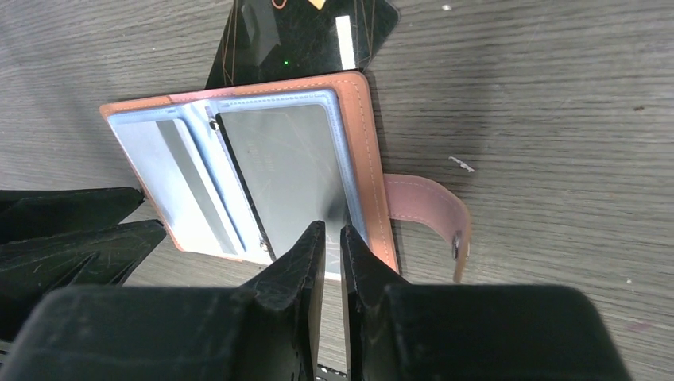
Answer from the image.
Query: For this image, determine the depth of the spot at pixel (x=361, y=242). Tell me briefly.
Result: 11.6 centimetres or so.
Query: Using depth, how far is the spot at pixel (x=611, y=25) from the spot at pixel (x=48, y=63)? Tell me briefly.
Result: Approximately 26.5 centimetres.
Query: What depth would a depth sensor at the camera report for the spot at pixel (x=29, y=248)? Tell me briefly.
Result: Somewhere near 15.8 centimetres.
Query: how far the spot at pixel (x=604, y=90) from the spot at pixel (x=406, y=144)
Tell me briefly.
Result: Just about 6.0 centimetres.
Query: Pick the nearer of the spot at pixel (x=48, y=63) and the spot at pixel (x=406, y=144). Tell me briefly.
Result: It's the spot at pixel (x=406, y=144).
